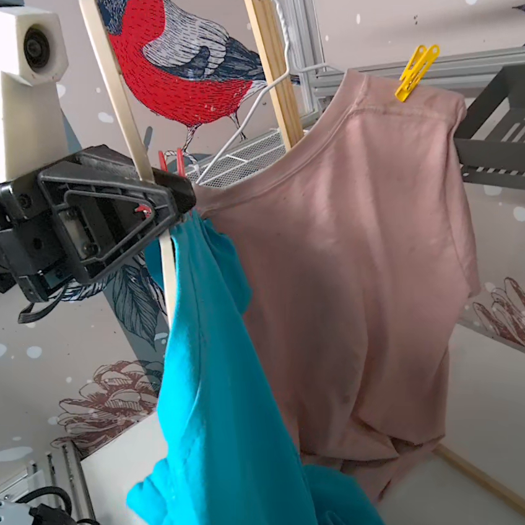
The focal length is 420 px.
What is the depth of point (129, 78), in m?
0.689
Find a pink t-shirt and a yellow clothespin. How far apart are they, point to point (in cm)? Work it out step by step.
Pink t-shirt: at (347, 228), depth ≈ 48.7 cm
Yellow clothespin: at (426, 55), depth ≈ 43.0 cm
Gap in the image plane ≈ 17.0 cm
Depth gap = 48.7 − 43.0 = 5.7 cm
Straight-line distance = √(gap in the image plane² + depth gap²) = √(17.0² + 5.7²) = 17.9 cm
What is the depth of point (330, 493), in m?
0.453
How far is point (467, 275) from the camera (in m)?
0.526
